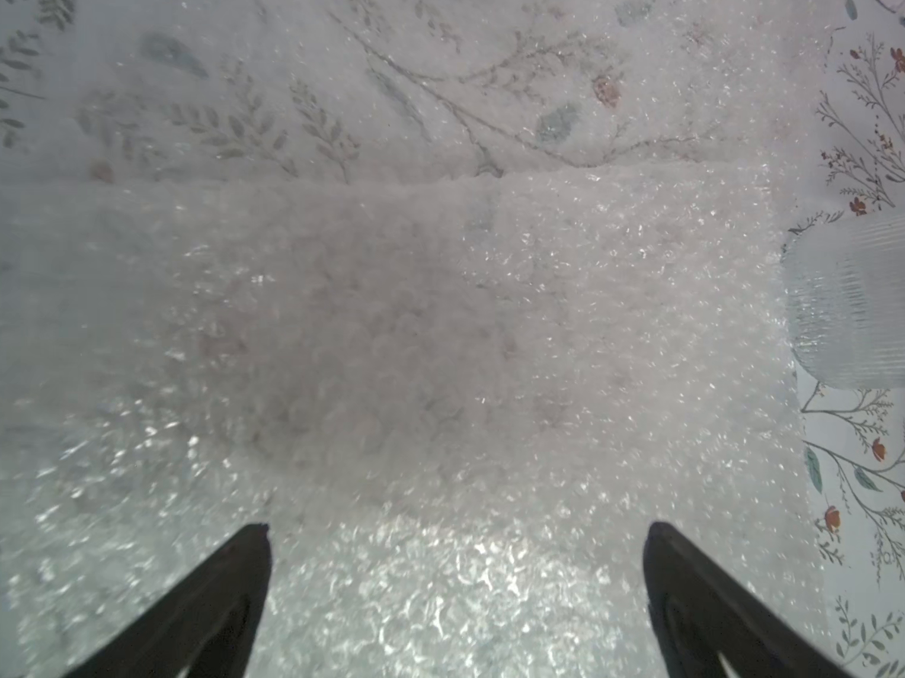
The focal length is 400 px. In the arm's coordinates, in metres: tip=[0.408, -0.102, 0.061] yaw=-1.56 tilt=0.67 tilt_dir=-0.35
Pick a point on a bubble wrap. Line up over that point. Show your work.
Bubble wrap: at (461, 375)
Where the gripper would land: (432, 489)
Offset right in the image: about 0.010 m
Offset up in the image: about 0.039 m
Image right, in the arm's axes = (cos(yaw), sin(yaw)) = (cos(-1.56), sin(-1.56)) = (0.011, -1.000)
Image up, in the arm's axes = (-sin(yaw), cos(yaw)) = (1.000, 0.011)
Move = offset right * image right + offset up * image up = 0.010 * (0.011, -1.000) + 0.039 * (1.000, 0.011) = (0.039, -0.010) m
New position = tip + move = (0.408, -0.102) + (0.039, -0.010) = (0.447, -0.112) m
Length of the move = sqrt(0.039^2 + (-0.010)^2) = 0.040 m
Lined up before moving (within 0.02 m)? 0.040 >= 0.02, so no
